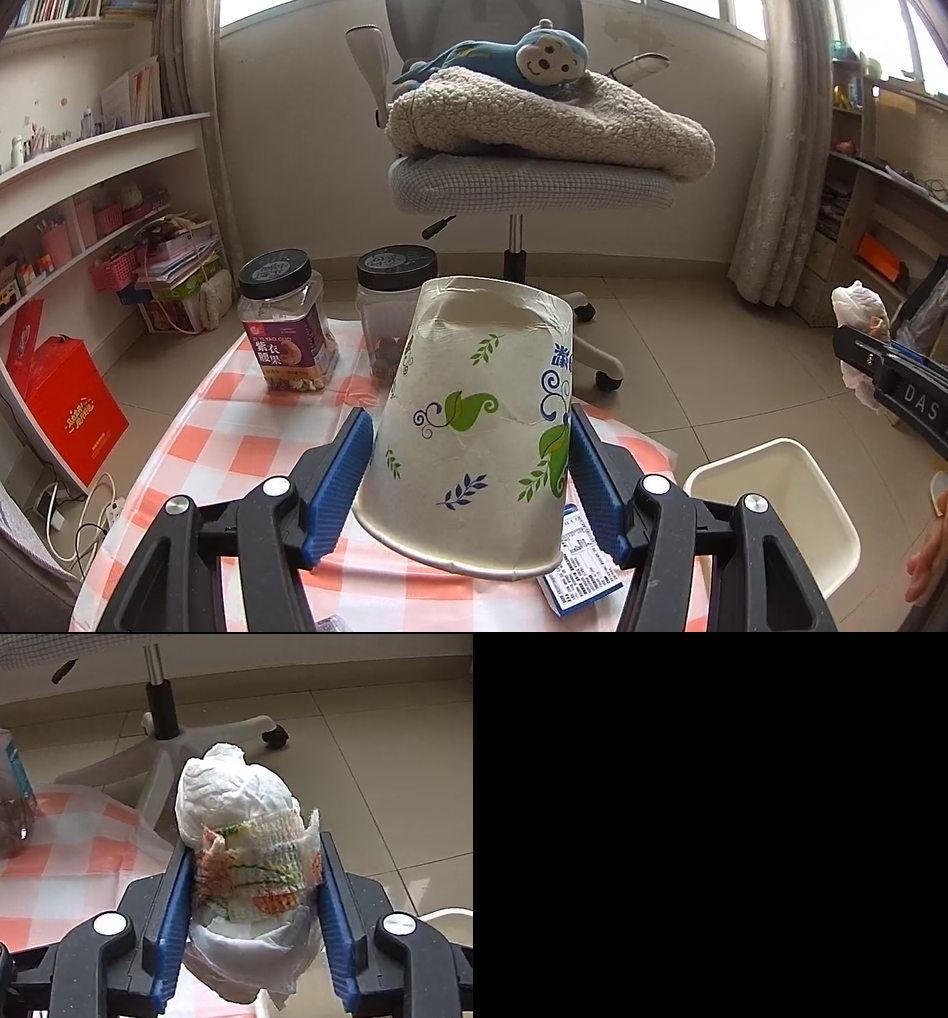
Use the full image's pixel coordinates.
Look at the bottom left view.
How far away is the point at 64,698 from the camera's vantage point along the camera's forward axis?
1.244 meters

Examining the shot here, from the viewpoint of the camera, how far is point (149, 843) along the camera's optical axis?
1.707 ft

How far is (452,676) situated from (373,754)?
23.56 inches

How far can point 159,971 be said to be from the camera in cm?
7.8

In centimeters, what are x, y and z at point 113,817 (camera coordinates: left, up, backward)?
(15.9, 0.7, -53.0)

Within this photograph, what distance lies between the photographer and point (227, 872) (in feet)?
0.329

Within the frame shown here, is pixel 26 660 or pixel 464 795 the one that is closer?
pixel 26 660

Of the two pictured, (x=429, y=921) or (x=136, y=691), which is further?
(x=136, y=691)

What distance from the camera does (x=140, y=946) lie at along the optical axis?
81 millimetres

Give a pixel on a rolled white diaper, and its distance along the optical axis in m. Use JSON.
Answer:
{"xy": [244, 843], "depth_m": 0.099}

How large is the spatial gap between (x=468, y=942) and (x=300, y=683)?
1083mm

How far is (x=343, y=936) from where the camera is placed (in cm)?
8.1

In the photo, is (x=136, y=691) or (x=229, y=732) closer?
(x=229, y=732)

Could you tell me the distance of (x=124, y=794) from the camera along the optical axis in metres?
0.923

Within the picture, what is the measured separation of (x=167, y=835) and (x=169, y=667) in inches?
24.69

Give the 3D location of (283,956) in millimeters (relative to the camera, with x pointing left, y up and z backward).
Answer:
(-11, -32, -99)

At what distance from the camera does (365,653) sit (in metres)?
1.223

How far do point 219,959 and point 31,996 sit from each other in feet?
0.147
